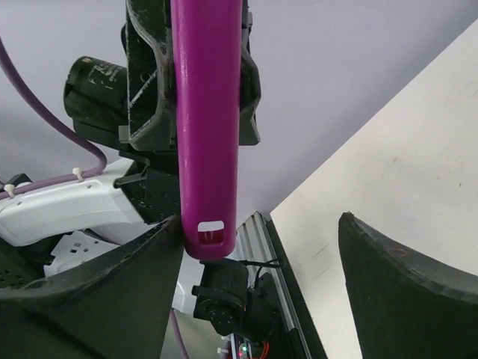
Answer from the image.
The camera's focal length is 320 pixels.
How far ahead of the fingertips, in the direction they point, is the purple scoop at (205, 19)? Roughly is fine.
Around 3 centimeters forward.
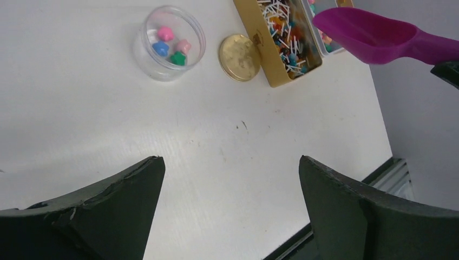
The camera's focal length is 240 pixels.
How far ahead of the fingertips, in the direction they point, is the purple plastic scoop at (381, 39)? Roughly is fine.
Around 18 centimeters forward.
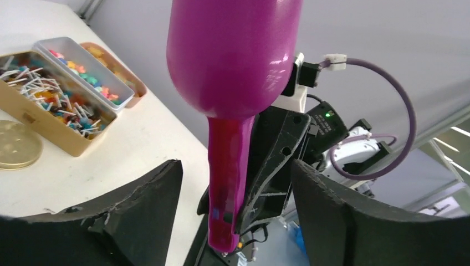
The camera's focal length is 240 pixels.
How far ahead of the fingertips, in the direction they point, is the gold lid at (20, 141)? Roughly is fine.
Around 14 centimeters forward.
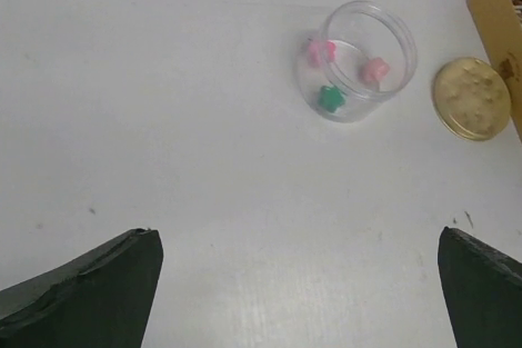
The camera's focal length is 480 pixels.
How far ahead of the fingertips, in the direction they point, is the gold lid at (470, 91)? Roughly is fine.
Around 28 centimeters forward.
